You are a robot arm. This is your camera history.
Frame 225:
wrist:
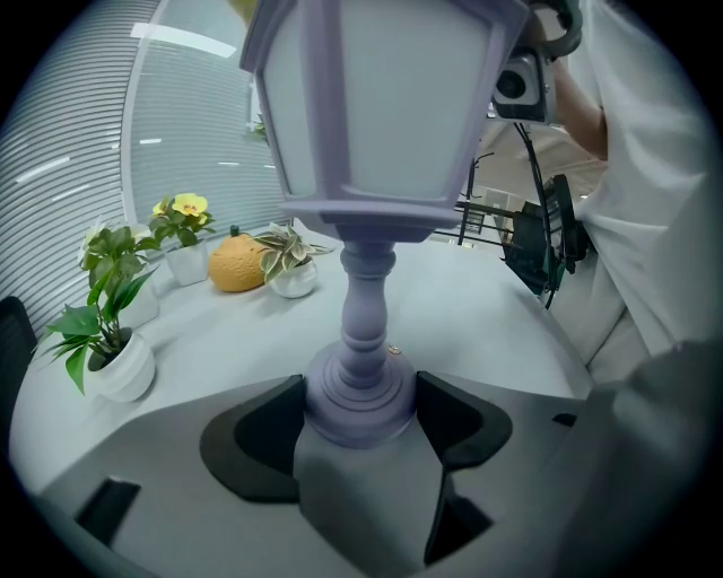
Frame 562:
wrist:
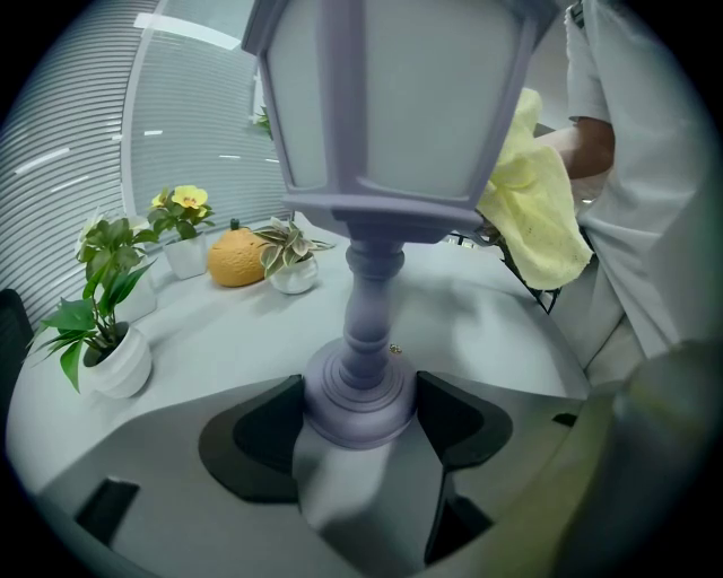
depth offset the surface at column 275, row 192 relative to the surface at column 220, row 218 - 22.5 cm
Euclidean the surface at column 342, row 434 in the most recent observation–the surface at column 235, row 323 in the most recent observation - 15.0 cm
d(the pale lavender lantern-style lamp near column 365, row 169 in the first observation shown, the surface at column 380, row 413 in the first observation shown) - 11.4 cm
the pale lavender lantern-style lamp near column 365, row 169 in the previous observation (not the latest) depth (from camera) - 3.3 cm
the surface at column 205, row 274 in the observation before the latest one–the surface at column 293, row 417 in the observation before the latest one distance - 32.2 cm
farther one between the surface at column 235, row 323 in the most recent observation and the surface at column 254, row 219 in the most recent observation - the surface at column 254, row 219 in the most recent observation
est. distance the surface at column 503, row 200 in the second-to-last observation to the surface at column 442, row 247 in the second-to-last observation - 405.0 cm
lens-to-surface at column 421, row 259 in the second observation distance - 35.6 cm
